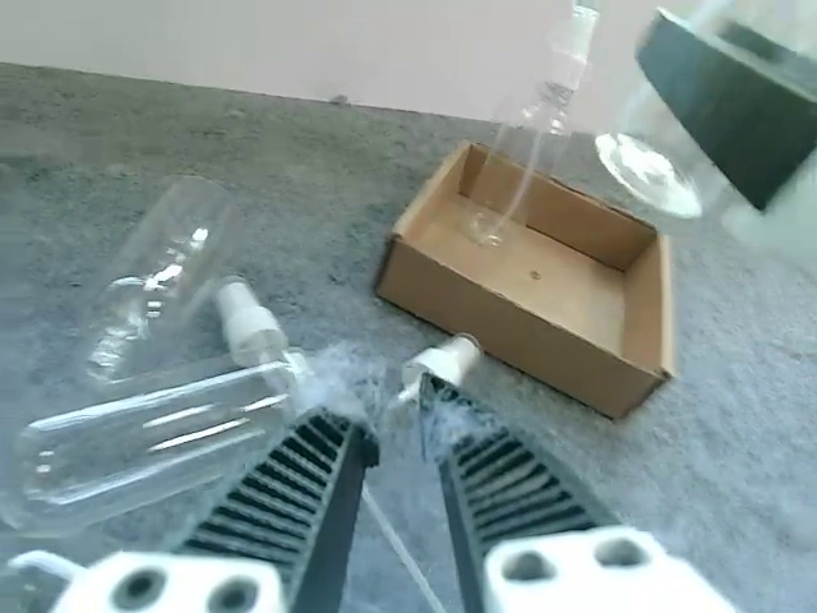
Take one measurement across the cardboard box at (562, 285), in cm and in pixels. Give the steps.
Physical span ≈ 15.6 cm
Opposite edges: (410, 206), (673, 343)
Span in pixels = √((673 − 410)² + (343 − 206)²) = 297 px
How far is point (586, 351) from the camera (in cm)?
28.7
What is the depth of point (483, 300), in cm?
29.5
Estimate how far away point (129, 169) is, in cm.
33.4
